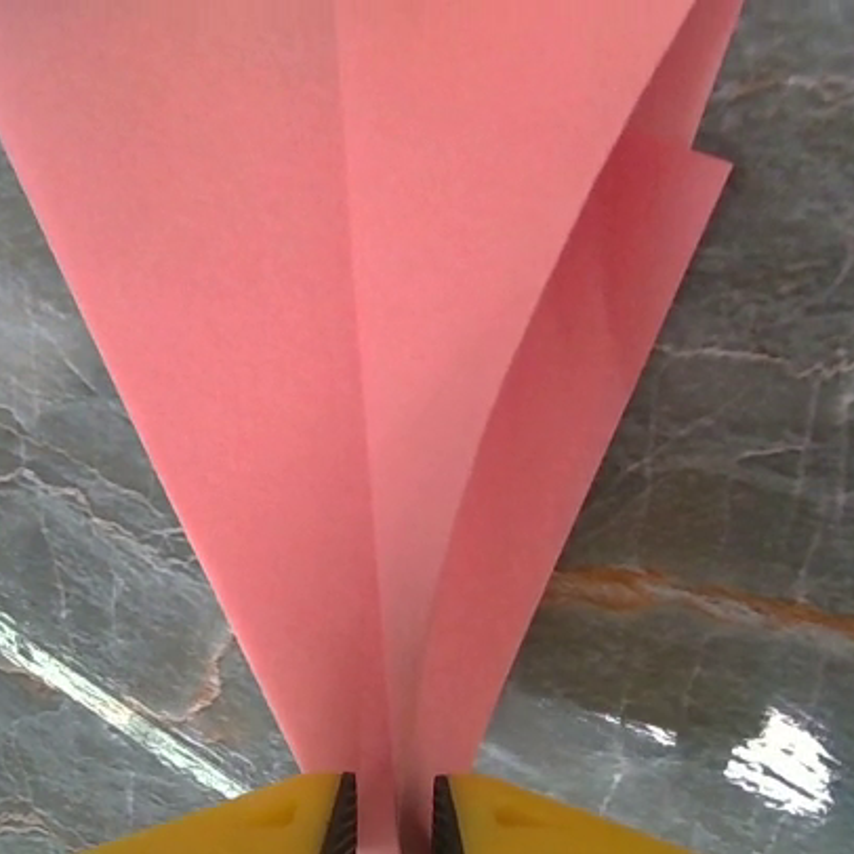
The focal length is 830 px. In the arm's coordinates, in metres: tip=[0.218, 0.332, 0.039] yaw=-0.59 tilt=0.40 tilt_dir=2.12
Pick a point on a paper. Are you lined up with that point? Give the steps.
Paper: pixel (373, 242)
Spot straight below the gripper: (421, 766)
Offset right in the image ≈ -0.007 m
Offset up in the image ≈ 0.061 m
Image right, in the arm's axes = (cos(yaw), sin(yaw)) = (cos(-0.59), sin(-0.59)) = (0.831, -0.556)
Image up, in the arm's axes = (-sin(yaw), cos(yaw)) = (0.556, 0.831)
Move = offset right × image right + offset up × image up = -0.007 × (0.831, -0.556) + 0.061 × (0.556, 0.831) = (0.028, 0.055) m
New position = tip + move = (0.218, 0.332) + (0.028, 0.055) = (0.246, 0.387) m
Distance to move = √(0.028² + 0.055²) = 0.062 m
Lined up (within 0.02 m)? 0.062 ≥ 0.02, so no
